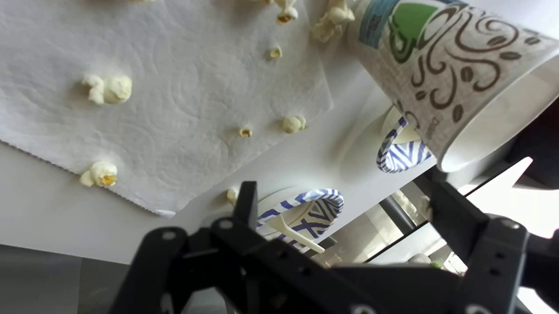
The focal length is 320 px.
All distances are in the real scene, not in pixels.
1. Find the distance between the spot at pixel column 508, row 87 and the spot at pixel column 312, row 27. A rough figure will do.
118 millimetres
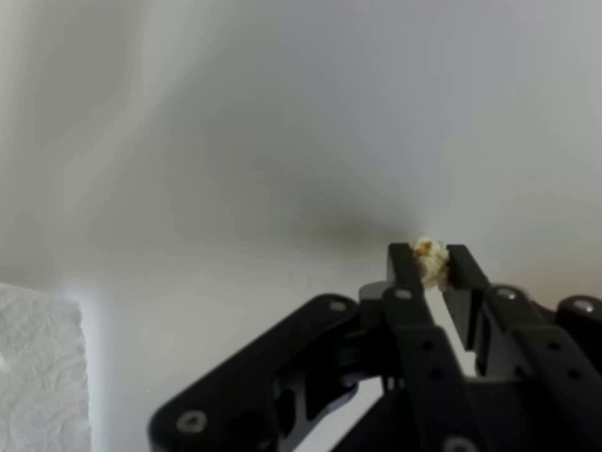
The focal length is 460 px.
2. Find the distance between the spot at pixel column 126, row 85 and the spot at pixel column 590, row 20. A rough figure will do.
160 millimetres
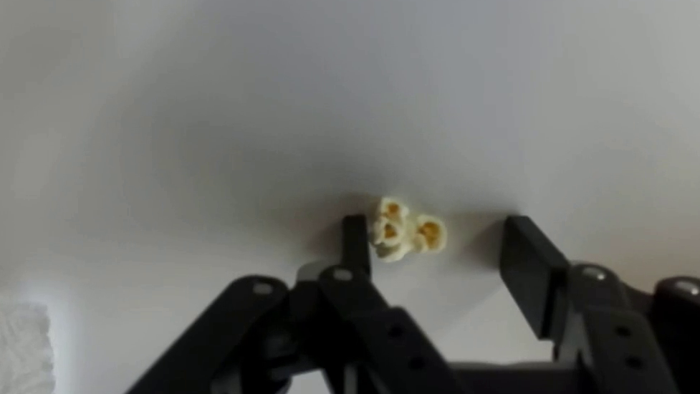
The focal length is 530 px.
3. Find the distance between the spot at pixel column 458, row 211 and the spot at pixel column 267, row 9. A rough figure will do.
84 millimetres
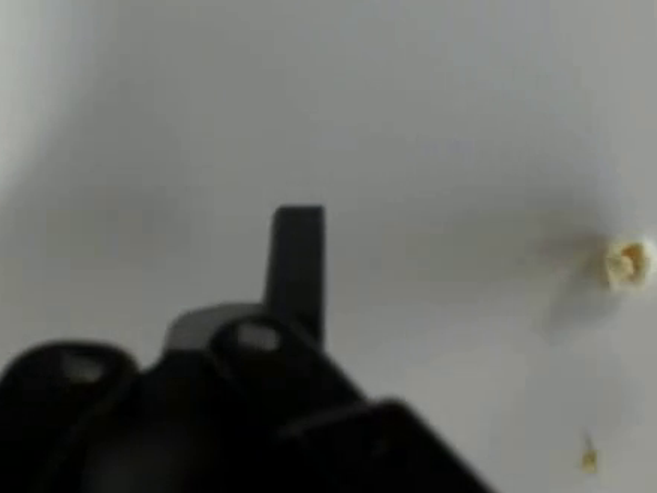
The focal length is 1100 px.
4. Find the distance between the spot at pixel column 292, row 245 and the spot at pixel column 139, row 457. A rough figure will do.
43 millimetres
